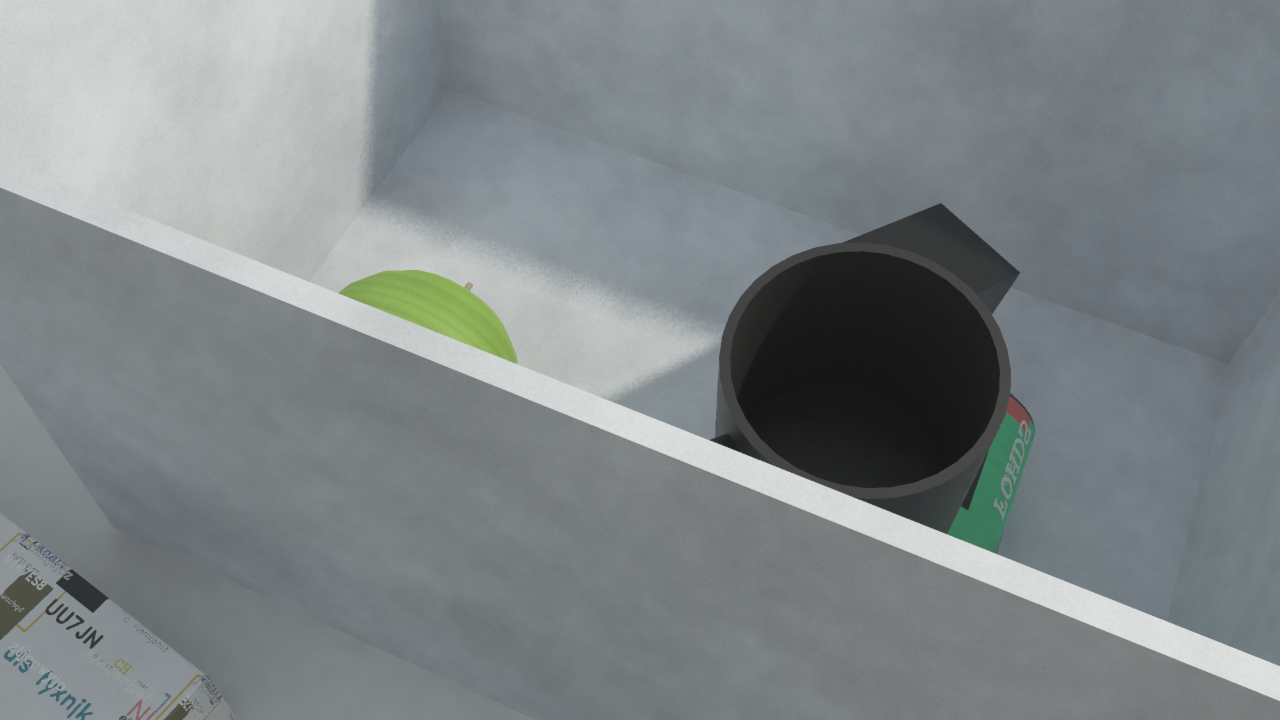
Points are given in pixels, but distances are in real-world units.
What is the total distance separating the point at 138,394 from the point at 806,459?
0.686 ft

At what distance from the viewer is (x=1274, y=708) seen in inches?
9.87

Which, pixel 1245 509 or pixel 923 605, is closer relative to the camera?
pixel 923 605

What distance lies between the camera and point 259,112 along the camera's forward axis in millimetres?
479

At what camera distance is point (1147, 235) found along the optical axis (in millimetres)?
516

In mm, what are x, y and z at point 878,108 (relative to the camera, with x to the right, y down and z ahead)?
(94, -99, 523)

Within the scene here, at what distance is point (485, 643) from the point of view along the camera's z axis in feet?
1.383

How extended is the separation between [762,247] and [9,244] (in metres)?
0.326

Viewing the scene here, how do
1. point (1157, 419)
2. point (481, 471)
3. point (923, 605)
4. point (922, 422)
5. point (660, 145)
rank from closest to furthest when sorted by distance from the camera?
point (923, 605) → point (481, 471) → point (922, 422) → point (1157, 419) → point (660, 145)

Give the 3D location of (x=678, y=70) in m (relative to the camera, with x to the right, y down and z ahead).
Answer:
(0.016, -0.121, 0.553)

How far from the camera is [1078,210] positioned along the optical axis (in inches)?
20.49

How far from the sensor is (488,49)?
1.945 feet

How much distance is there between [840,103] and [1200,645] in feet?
1.044

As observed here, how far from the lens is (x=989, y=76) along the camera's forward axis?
488 millimetres

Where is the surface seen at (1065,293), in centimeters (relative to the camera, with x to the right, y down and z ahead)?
(18.0, -2.8, 56.0)

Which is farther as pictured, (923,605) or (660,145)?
(660,145)

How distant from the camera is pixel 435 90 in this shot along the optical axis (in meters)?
0.612

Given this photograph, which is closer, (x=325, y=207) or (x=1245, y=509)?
(x=1245, y=509)

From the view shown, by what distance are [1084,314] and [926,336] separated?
7.54 inches

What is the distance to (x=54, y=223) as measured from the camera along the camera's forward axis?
0.310 meters

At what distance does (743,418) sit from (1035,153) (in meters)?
0.217

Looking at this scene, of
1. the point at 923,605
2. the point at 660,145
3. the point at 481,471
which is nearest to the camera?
the point at 923,605

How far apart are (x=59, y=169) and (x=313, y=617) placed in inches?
7.22
